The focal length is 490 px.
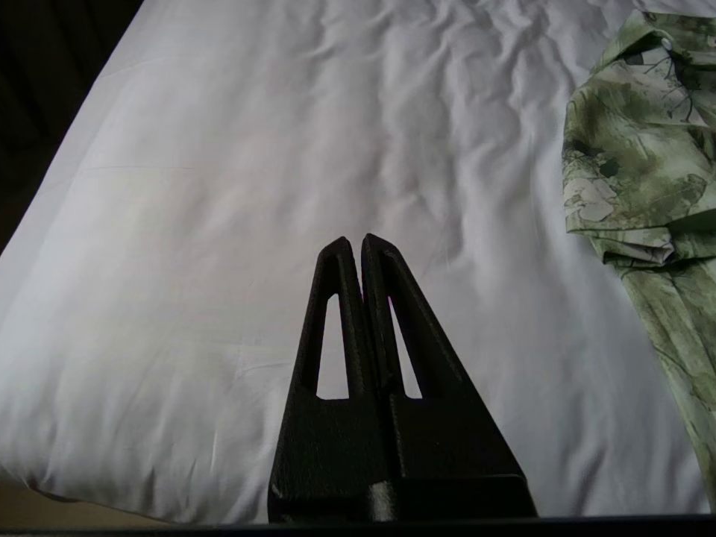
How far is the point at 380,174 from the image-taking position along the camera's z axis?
39.2 cm

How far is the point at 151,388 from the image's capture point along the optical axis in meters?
0.286

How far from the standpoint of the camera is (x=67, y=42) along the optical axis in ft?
4.193

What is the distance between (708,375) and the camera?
0.994ft

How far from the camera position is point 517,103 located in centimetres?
45.2

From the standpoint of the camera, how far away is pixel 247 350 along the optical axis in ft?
0.993

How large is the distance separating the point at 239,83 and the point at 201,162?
0.107 m

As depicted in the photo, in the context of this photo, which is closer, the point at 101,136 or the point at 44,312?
the point at 44,312

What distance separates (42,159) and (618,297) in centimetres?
146.4

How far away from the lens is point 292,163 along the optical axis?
0.393 m

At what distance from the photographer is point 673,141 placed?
0.392 m

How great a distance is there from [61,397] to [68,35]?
1.415 m

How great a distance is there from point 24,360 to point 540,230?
364 millimetres

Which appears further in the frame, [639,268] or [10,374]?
[639,268]

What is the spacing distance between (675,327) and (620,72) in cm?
25.3

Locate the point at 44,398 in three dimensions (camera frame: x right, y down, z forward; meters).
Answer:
(-0.191, 0.080, 0.278)

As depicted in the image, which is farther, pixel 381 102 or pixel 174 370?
pixel 381 102

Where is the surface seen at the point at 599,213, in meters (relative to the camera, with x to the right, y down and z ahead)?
(0.171, -0.039, 0.362)

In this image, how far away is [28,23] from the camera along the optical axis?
3.816 feet

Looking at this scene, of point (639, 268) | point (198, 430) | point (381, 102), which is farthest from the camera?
point (381, 102)

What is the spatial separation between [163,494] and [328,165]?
263 mm

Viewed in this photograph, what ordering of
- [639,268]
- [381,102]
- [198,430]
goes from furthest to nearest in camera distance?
[381,102] → [639,268] → [198,430]

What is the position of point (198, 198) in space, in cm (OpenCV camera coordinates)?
(-12.3, -5.3, 36.4)
